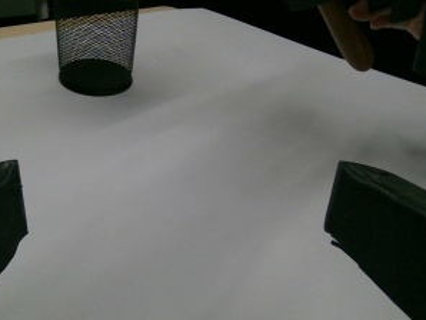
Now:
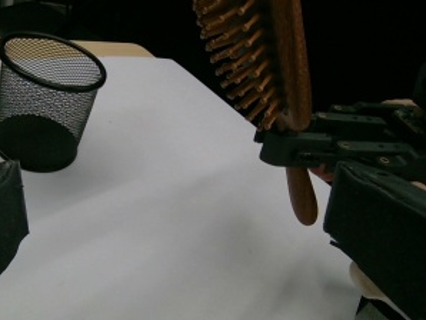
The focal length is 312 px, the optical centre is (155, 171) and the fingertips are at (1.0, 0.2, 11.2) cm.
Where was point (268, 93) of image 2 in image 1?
out of view
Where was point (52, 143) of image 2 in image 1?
[107, 74]
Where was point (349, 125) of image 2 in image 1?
out of view
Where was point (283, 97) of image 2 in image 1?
out of view
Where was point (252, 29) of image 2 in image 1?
out of view
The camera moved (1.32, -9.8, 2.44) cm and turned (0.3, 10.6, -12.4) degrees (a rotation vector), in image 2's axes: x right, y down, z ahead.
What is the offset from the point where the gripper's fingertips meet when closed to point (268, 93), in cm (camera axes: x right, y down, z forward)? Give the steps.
Match in image 1: out of view, so can't triangulate
Depth by eye ≈ 15.8 cm
Right of the camera = (x - centre x) · depth / focal length = (268 - 155) · 15.8 / 312 = 5.7 cm
Down from the camera = (y - centre y) · depth / focal length = (93 - 171) · 15.8 / 312 = -4.0 cm
From the fingertips = (right, down, depth) - fingertips = (5.7, -4.0, 15.8) - (1.0, 0.2, 11.2) = (4.7, -4.2, 4.6) cm
Between the fingers? no
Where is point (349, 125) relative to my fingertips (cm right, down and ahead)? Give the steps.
Match in image 1: out of view, so can't triangulate
Depth by eye ≈ 21.9 cm
Right of the camera ≈ 13.8 cm
Down from the camera ≈ -3.3 cm
From the fingertips = (right, down, depth) - fingertips = (13.8, -3.3, 21.9) - (1.0, 0.2, 11.2) = (12.8, -3.5, 10.7) cm
Between the fingers? no
